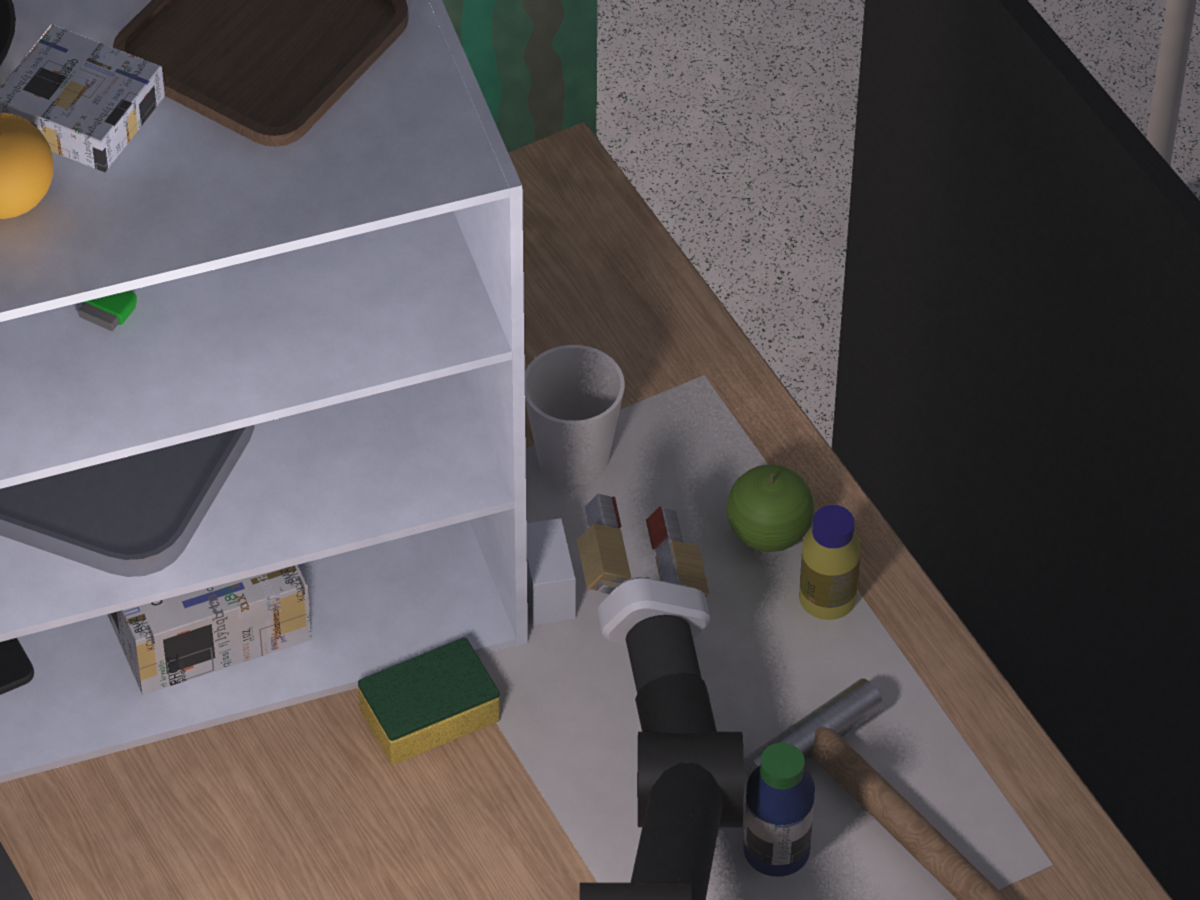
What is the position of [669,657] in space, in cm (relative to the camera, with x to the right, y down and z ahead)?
(4.8, 14.5, 309.2)

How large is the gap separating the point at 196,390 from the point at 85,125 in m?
0.21

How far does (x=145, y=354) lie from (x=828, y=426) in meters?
1.43

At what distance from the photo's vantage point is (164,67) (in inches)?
114.47

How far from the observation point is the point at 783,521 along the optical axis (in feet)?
10.66

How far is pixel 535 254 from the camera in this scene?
11.394ft

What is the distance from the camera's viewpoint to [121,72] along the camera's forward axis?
2.87 metres

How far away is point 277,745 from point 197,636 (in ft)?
0.32

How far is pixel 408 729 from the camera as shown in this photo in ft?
10.32

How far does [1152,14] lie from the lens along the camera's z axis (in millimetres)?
4648

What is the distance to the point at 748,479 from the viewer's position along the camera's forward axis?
3.26 metres

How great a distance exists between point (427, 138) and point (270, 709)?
1.711 feet

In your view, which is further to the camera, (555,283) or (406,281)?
(555,283)

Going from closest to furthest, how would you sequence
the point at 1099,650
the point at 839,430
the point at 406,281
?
the point at 406,281, the point at 1099,650, the point at 839,430

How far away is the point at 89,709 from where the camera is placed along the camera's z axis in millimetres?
3189

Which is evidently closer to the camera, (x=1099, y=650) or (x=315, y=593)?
(x=315, y=593)

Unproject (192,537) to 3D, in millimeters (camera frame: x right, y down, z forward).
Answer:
(-283, 61, 3081)
